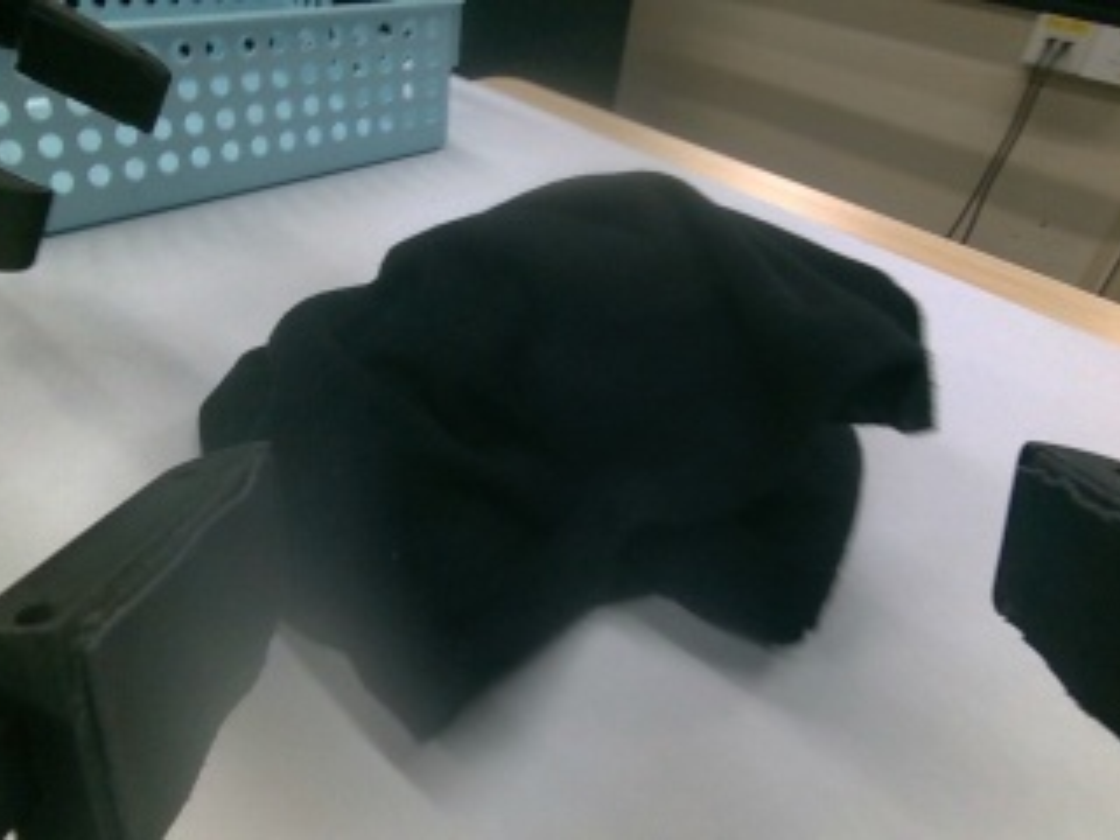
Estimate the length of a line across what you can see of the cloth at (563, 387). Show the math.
Physical size ≈ 11.5 cm
Edges: (514, 196), (618, 600)
Size in the image = √((618 − 514)² + (600 − 196)²) = 417 px
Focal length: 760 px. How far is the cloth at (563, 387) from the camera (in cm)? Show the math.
Depth = focal length × physical size / size in the image = 760 × 11.5 / 417 = 21.0 cm
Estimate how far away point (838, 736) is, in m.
0.180
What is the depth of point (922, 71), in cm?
132.8
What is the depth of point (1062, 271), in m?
1.333
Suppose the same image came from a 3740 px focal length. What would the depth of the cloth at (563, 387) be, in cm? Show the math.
Depth = focal length × physical size / size in the image = 3740 × 11.5 / 417 = 103.1 cm
